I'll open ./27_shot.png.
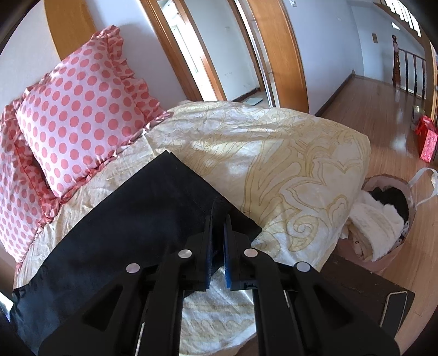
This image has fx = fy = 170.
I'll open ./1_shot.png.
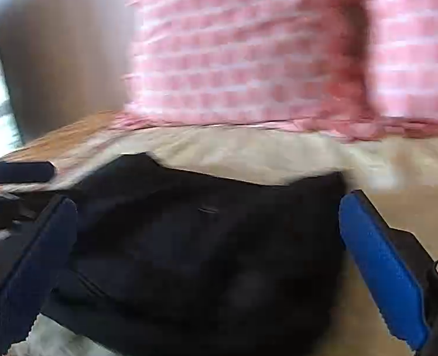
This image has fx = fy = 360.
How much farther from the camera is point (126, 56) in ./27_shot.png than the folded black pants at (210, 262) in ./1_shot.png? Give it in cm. 13.8 cm
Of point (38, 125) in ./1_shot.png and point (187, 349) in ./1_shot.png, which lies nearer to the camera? point (187, 349) in ./1_shot.png
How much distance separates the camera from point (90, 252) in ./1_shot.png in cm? 30.1 cm
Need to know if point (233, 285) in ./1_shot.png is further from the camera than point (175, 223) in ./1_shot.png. nope
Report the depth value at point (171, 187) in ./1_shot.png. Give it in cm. 37.3 cm
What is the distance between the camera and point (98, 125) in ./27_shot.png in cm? 32.6 cm
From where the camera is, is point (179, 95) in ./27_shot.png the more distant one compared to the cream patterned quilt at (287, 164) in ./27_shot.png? yep
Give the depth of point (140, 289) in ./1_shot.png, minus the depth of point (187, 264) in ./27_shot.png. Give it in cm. 18.2 cm
